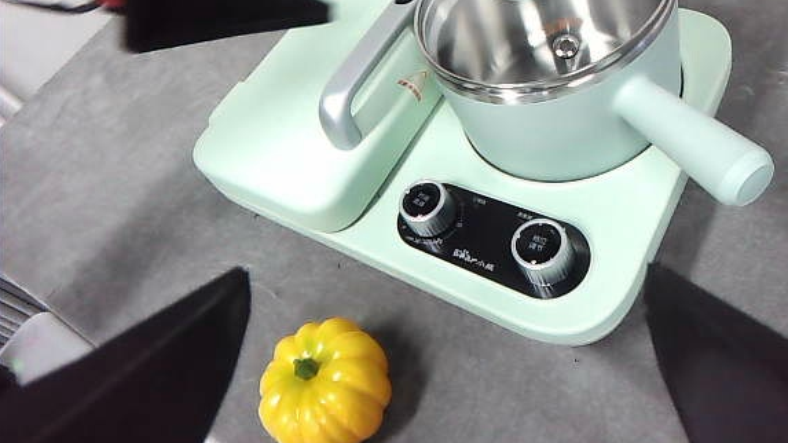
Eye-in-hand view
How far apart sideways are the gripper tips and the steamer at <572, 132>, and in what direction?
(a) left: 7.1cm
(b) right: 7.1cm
b
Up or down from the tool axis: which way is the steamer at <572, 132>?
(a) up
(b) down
b
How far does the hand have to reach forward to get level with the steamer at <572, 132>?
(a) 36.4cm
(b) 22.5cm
b
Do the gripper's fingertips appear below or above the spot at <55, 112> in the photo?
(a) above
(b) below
b
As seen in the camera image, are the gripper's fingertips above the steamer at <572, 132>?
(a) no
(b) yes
a
